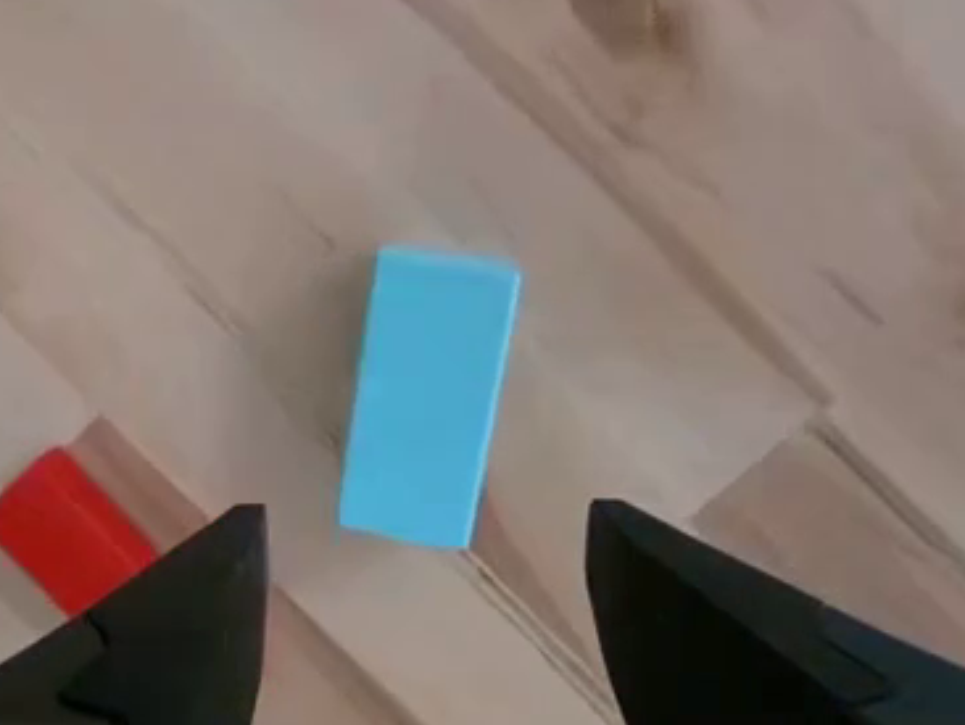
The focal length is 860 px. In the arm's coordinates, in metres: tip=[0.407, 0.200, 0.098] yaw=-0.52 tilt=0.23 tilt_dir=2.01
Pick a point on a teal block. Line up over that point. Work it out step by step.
Teal block: at (425, 399)
Where the gripper would land: (474, 403)
Error right in the picture ≈ -0.010 m
Error up in the picture ≈ 0.000 m
Picture right, in the arm's axes = (cos(yaw), sin(yaw)) = (cos(-0.52), sin(-0.52)) = (0.868, -0.497)
Picture up, in the arm's axes = (-sin(yaw), cos(yaw)) = (0.497, 0.868)
Move = error right × picture right + error up × picture up = -0.010 × (0.868, -0.497) + 0.000 × (0.497, 0.868) = (-0.009, 0.005) m
New position = tip + move = (0.407, 0.200) + (-0.009, 0.005) = (0.398, 0.205) m
Distance to move = √((-0.009)² + 0.005²) = 0.010 m
Lined up before the move (within 0.02 m)? 0.010 < 0.02, so yes
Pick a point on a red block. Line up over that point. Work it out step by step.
Red block: at (67, 525)
Where the gripper would land: (474, 403)
Error right in the picture ≈ -0.101 m
Error up in the picture ≈ -0.039 m
Picture right, in the arm's axes = (cos(yaw), sin(yaw)) = (cos(-0.52), sin(-0.52)) = (0.868, -0.497)
Picture up, in the arm's axes = (-sin(yaw), cos(yaw)) = (0.497, 0.868)
Move = error right × picture right + error up × picture up = -0.101 × (0.868, -0.497) + (-0.039) × (0.497, 0.868) = (-0.107, 0.016) m
New position = tip + move = (0.407, 0.200) + (-0.107, 0.016) = (0.300, 0.216) m
Distance to move = √((-0.107)² + 0.016²) = 0.108 m
Lined up before the move (within 0.02 m)? 0.108 ≥ 0.02, so no
